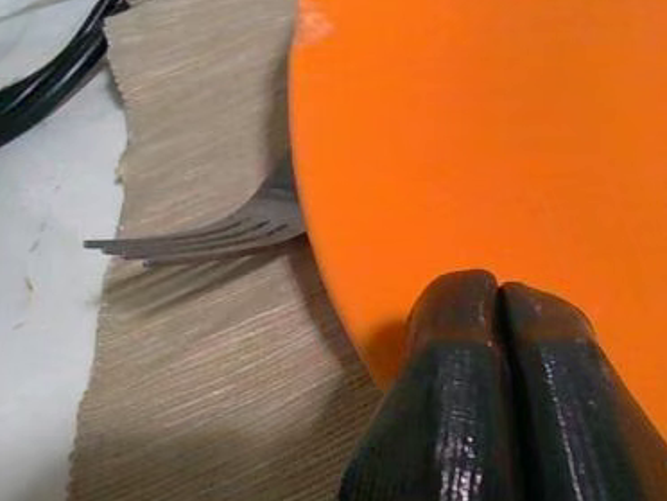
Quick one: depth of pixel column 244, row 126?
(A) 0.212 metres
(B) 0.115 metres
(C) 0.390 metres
A

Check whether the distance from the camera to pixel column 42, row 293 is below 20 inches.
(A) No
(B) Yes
B

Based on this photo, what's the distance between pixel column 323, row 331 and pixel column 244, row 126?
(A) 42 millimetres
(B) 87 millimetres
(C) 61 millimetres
B

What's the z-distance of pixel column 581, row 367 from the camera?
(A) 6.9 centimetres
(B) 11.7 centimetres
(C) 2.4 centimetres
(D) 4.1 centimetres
A

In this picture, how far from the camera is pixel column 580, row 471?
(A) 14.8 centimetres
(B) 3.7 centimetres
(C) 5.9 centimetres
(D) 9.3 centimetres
C

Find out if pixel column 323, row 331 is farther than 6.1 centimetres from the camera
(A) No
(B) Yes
B

